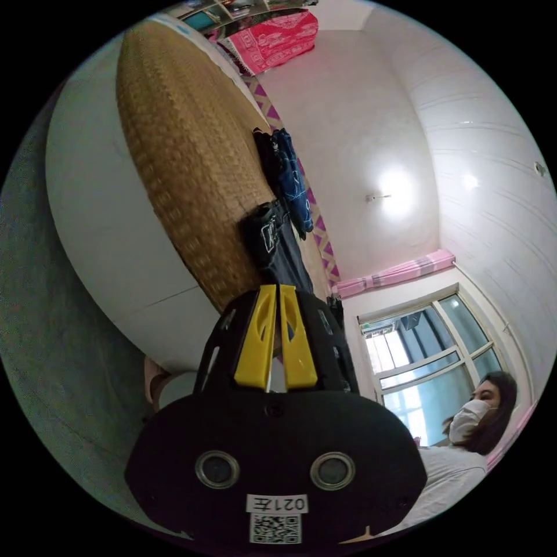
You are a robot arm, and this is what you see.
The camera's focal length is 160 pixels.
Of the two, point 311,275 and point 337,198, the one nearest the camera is point 311,275.
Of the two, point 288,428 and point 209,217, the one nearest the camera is point 288,428.
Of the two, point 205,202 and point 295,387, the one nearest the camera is point 295,387.
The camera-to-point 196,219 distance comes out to 163 mm.
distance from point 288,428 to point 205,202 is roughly 207 mm
